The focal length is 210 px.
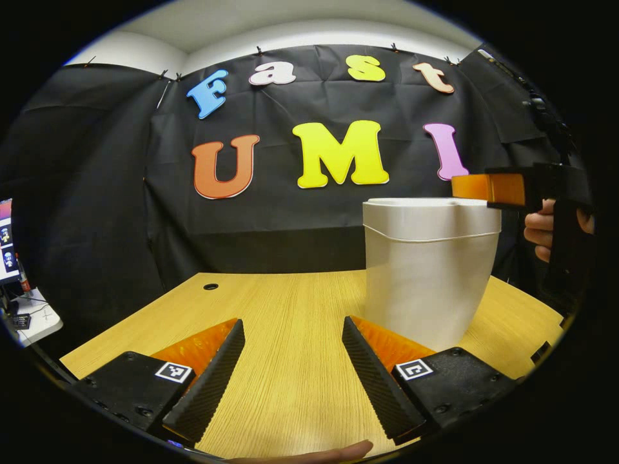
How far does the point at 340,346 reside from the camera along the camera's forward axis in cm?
33.8

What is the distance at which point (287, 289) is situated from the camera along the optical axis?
0.62m

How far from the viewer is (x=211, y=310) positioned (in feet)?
1.54

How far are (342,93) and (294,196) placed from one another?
2.107 feet

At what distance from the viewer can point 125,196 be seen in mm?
628

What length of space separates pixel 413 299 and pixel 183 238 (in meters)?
0.92

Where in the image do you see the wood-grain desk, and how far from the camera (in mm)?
(285, 336), 379 mm

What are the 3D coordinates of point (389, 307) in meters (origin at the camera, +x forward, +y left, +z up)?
(0.273, -0.122, -0.126)

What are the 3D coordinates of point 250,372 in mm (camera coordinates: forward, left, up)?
(262, 95, -273)

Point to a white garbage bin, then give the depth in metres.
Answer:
[427,270], 0.241 metres

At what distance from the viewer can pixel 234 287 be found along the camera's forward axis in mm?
631

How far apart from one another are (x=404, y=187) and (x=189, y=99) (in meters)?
1.17

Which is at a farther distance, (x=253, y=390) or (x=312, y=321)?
(x=312, y=321)

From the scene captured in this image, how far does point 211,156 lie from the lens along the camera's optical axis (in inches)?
31.19

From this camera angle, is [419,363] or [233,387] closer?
[419,363]

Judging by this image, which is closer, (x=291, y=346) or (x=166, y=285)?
(x=291, y=346)

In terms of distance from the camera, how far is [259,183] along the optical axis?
31.54 inches

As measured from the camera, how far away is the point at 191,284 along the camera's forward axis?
2.100 ft

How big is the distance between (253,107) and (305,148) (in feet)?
1.20
